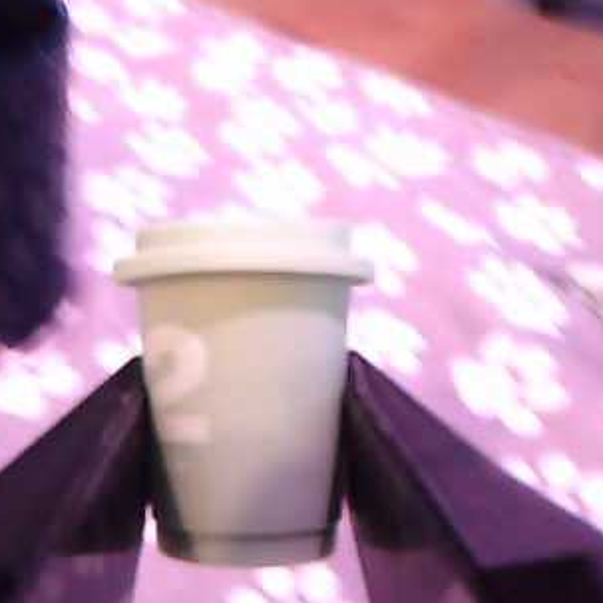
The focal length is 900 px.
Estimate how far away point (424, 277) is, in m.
0.32
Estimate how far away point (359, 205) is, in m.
0.35
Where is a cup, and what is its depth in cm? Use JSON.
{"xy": [241, 299], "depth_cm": 11.0}
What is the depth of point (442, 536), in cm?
8.3
